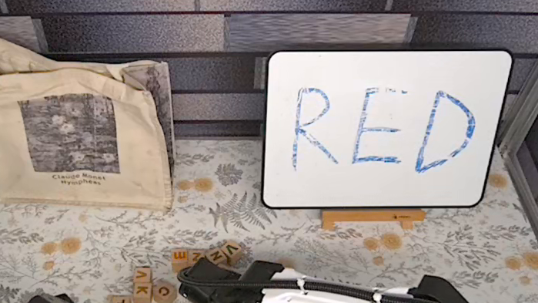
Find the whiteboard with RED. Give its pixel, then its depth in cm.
(344, 129), 98.3 cm
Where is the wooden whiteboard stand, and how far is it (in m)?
(329, 218), 1.068 m
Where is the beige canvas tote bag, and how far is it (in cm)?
(84, 134), 102.2 cm
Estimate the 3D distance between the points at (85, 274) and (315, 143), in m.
0.48
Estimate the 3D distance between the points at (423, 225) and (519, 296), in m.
0.20
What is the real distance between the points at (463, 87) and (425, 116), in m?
0.08
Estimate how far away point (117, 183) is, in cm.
108.8
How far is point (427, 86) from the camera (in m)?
0.96
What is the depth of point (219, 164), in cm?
119.0
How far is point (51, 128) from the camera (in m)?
1.01
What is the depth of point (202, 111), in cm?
122.8
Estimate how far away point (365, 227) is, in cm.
109.2
